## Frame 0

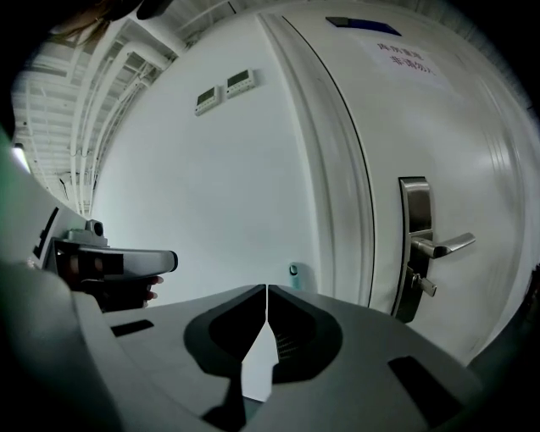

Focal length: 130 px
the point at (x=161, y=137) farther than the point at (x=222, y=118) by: 94 mm
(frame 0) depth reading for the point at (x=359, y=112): 185 mm
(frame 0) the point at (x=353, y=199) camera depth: 196 mm
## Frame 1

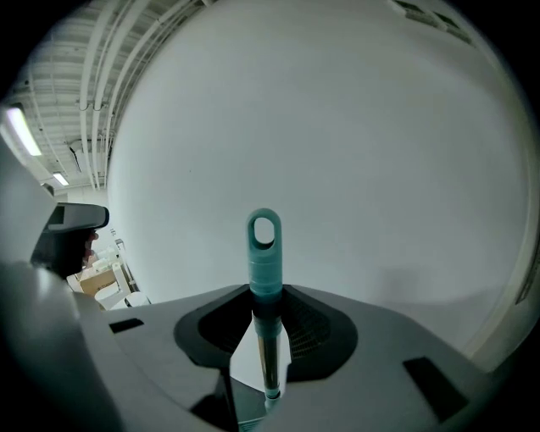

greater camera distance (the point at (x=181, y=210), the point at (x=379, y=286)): The point at (x=181, y=210)
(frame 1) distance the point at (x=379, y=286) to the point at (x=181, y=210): 405 mm
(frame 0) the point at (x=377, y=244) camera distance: 195 mm
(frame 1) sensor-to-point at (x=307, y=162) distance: 167 mm
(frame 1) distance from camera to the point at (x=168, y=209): 261 mm
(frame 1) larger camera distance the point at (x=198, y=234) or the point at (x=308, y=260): The point at (x=198, y=234)
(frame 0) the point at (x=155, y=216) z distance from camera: 399 mm
